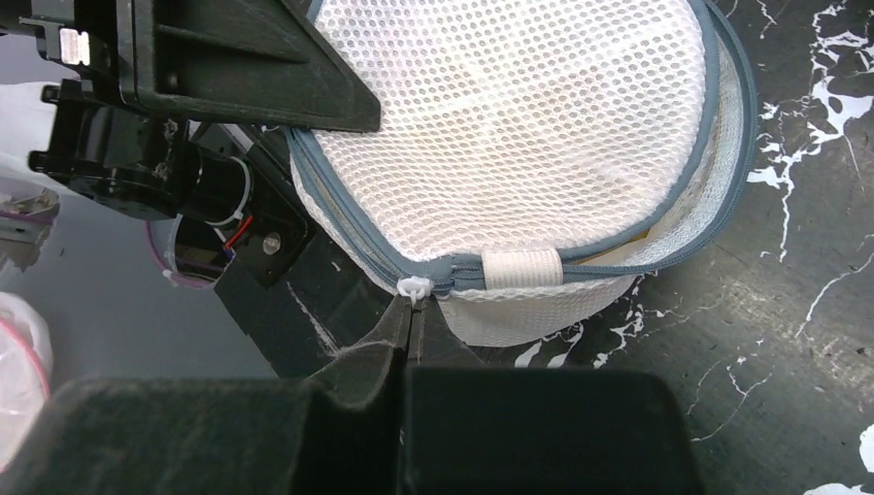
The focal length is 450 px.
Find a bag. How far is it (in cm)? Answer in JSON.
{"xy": [544, 177], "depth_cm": 16.3}
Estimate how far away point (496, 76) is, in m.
0.17
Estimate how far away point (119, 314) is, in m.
0.47
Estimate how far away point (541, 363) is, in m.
0.28
